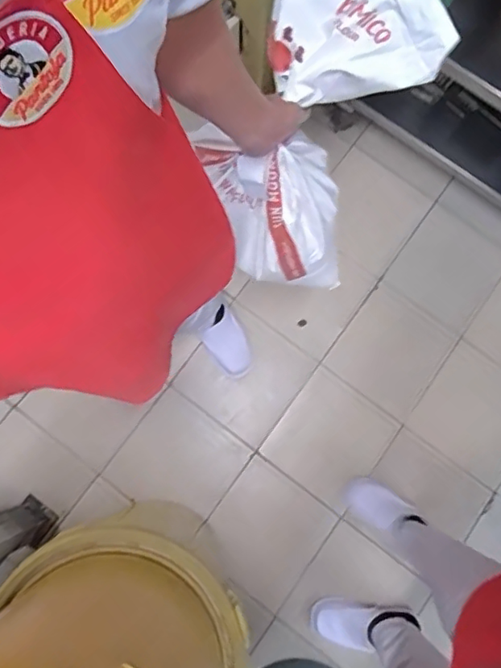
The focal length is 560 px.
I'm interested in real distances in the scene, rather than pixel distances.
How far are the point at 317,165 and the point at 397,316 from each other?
2.457ft

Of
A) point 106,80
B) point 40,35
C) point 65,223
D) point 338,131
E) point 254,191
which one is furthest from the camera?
point 338,131

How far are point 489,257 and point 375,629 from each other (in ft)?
3.346

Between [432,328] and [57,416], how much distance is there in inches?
41.40

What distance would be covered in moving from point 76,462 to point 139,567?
0.586 m

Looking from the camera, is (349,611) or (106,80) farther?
(349,611)

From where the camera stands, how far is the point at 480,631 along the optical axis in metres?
0.759

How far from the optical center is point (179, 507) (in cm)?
147.3

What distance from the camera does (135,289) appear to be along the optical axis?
1.690ft

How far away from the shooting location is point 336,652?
57.45 inches

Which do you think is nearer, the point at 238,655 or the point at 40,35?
the point at 40,35

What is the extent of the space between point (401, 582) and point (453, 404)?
0.477 m

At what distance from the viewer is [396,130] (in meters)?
1.456

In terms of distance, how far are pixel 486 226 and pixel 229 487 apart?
1.025 m

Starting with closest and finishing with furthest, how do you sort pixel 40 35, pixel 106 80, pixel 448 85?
pixel 40 35, pixel 106 80, pixel 448 85

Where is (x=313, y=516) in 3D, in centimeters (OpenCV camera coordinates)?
(16.2, 46.6, 146.4)

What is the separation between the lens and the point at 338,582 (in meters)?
1.464

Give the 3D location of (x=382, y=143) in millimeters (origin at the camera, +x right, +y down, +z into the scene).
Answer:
(393, -565, 1618)

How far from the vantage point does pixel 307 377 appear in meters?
1.538

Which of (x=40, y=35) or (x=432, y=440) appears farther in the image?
(x=432, y=440)

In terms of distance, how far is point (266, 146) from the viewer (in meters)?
0.743

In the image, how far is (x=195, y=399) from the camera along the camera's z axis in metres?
1.530

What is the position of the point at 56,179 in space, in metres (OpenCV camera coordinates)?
(-0.109, -0.087, 0.308)
